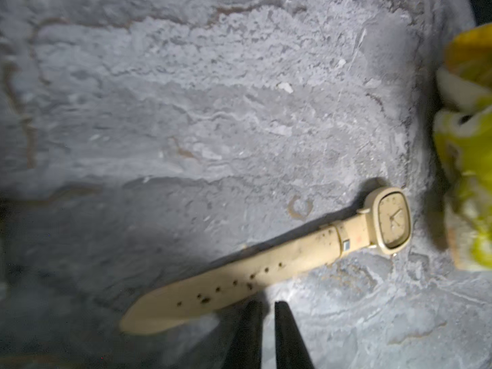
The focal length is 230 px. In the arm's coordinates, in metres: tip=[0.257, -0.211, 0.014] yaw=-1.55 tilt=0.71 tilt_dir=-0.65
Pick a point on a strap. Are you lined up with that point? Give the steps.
Strap: at (232, 286)
Going straight down, the gripper lands at: (262, 307)
Offset right in the image ≈ -0.016 m
Offset up in the image ≈ 0.012 m
Image right, in the arm's axes = (cos(yaw), sin(yaw)) = (cos(-1.55), sin(-1.55)) = (0.021, -1.000)
Image up, in the arm's axes = (-sin(yaw), cos(yaw)) = (1.000, 0.021)
Move = offset right · image right + offset up · image up = -0.016 · (0.021, -1.000) + 0.012 · (1.000, 0.021) = (0.012, 0.016) m
Target = tip + move = (0.257, -0.211) + (0.012, 0.016) = (0.269, -0.195) m
Distance to move = √(0.012² + 0.016²) = 0.02000 m
Lined up (within 0.02 m)? 0.02000 ≥ 0.02, so no
